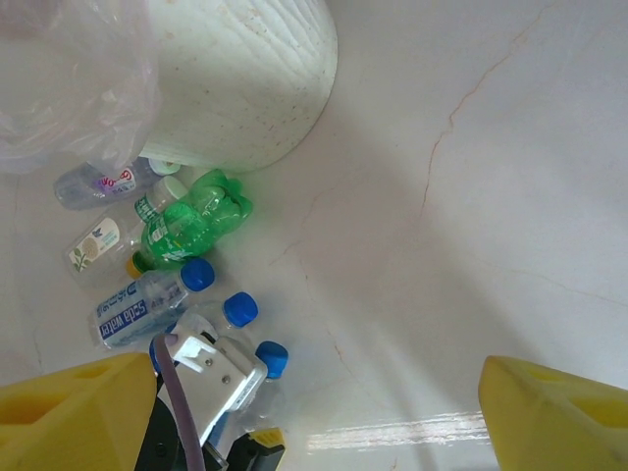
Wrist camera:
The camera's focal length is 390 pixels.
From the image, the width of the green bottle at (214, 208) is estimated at 58mm.
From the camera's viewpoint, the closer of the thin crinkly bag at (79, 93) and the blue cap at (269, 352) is the thin crinkly bag.
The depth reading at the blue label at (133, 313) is 396mm.
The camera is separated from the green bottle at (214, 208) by 364mm.
